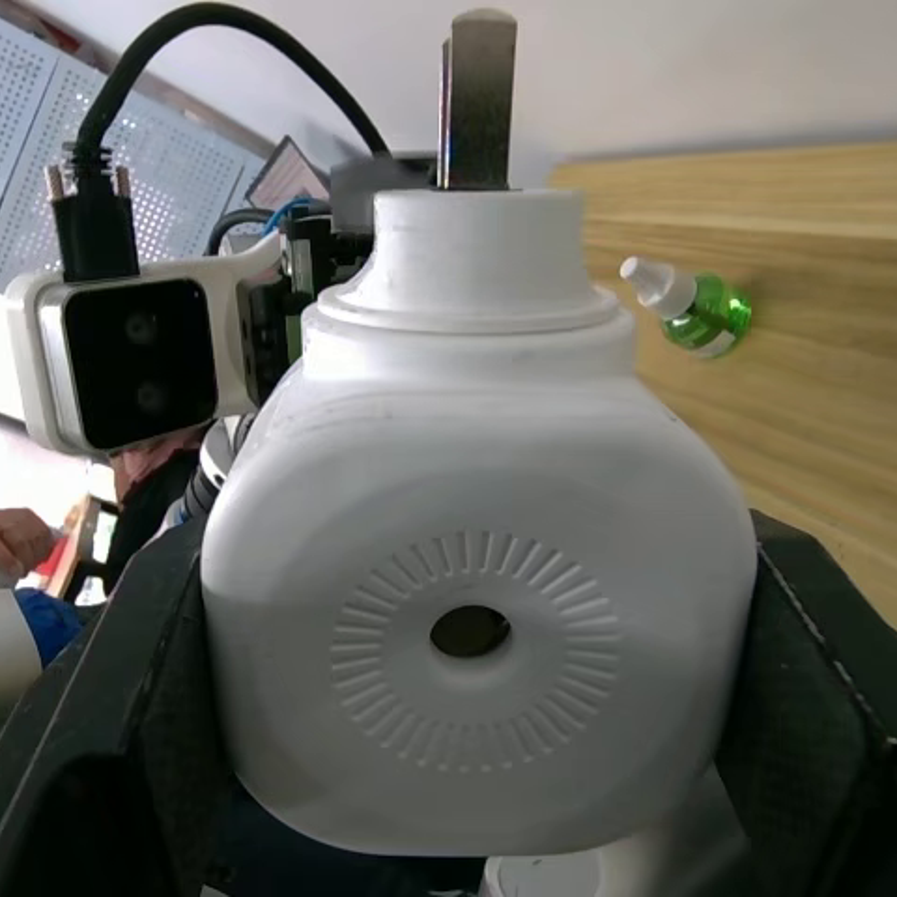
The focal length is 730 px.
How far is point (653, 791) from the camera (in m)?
0.079
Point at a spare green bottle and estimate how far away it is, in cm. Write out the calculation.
Location: (690, 307)
Opposite edges: (623, 265), (741, 338)
Apparent size = sqrt((741 - 623)^2 + (338 - 265)^2) = 139 px
Real size ≈ 7.9 cm
Depth = focal length * real size / apparent size = 730 * 7.9 / 139 = 41.5 cm
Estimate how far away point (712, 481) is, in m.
0.070
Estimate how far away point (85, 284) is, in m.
0.162
